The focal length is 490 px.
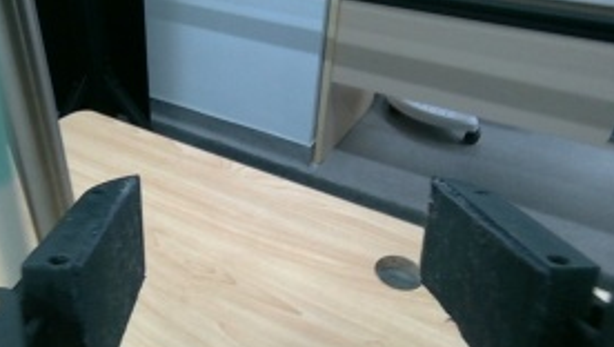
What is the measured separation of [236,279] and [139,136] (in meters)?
0.312

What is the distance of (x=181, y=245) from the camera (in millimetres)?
506

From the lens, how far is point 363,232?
555 mm

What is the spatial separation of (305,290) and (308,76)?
1184 millimetres

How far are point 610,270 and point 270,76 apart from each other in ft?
3.723

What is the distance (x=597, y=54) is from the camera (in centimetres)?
129.0

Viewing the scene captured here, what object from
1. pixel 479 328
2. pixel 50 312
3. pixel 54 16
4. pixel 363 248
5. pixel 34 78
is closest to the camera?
pixel 50 312

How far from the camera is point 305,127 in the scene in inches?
66.03

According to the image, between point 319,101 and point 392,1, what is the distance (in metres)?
0.565

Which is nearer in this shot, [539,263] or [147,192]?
[539,263]

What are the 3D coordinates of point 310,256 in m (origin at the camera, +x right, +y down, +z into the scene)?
(0.002, 0.088, 0.512)

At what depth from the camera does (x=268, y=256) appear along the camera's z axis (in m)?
0.507

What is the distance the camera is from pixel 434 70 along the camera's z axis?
145.7 cm

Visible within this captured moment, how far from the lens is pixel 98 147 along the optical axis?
0.647 m

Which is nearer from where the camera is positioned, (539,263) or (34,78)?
(539,263)

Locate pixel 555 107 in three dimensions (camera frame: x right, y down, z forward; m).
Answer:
(0.654, -0.175, 1.385)

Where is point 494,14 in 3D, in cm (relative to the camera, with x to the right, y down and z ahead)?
(37.1, -31.9, 102.7)

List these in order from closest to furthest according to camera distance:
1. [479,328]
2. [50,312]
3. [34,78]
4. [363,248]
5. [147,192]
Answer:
[50,312] → [479,328] → [34,78] → [363,248] → [147,192]

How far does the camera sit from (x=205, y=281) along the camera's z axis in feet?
1.536

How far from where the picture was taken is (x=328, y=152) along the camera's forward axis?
1.797 metres

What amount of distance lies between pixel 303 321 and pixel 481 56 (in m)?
1.153

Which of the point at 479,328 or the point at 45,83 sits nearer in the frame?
the point at 479,328

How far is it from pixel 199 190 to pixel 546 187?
149.1 cm
